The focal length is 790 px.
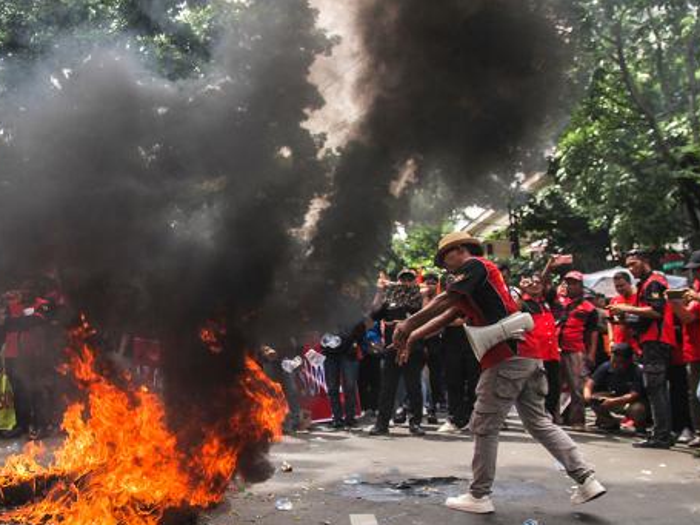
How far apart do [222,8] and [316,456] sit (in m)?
4.16

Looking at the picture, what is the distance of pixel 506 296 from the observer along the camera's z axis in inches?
214

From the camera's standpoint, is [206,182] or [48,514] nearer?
[48,514]

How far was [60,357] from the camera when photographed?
738 cm

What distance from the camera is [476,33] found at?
20.9ft

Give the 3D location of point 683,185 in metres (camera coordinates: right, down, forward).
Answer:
(5.37, -1.24, 12.91)

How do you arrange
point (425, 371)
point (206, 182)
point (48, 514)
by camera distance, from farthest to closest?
1. point (425, 371)
2. point (206, 182)
3. point (48, 514)

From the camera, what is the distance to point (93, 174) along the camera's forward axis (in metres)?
5.94

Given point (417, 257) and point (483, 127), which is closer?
point (483, 127)

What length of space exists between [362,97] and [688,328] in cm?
411

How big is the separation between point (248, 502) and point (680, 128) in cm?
1123

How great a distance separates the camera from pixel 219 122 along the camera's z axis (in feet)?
20.0

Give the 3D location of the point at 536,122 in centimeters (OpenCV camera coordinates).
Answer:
(156, -117, 667)

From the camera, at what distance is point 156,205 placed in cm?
583

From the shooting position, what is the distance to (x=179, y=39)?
6.97 metres

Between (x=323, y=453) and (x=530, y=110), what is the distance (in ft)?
12.4

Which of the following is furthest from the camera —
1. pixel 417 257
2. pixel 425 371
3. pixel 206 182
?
pixel 417 257

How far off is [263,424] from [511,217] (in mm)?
12850

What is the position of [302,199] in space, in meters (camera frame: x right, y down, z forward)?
(-0.37, -0.49, 6.14)

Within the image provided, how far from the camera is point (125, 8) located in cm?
821

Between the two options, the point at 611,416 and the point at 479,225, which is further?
the point at 479,225

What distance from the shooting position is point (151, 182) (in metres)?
5.93

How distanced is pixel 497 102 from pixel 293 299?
7.64 ft
